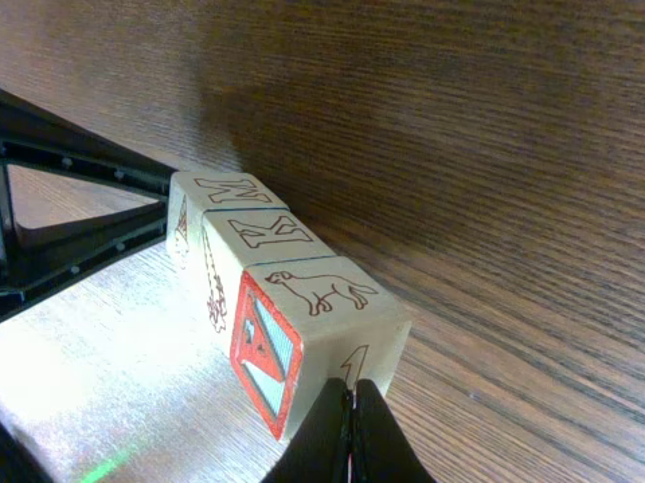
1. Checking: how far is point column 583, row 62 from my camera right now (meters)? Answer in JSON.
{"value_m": 0.095}
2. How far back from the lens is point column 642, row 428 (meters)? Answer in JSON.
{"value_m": 0.103}
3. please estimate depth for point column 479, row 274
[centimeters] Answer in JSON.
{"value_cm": 12.0}
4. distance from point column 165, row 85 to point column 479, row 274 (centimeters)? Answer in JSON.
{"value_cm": 14.7}
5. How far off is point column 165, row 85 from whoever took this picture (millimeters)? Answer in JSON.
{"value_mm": 184}
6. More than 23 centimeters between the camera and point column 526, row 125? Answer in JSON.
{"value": false}
